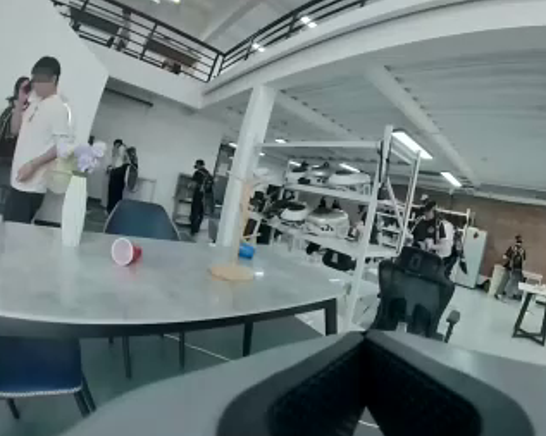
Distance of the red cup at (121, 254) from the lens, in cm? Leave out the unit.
77.8
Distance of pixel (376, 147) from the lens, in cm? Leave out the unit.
177.1
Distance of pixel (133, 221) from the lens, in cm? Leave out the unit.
156.4
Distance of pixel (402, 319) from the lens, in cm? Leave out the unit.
151.7
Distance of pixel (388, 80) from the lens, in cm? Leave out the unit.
240.1
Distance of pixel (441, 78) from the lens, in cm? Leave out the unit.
210.0
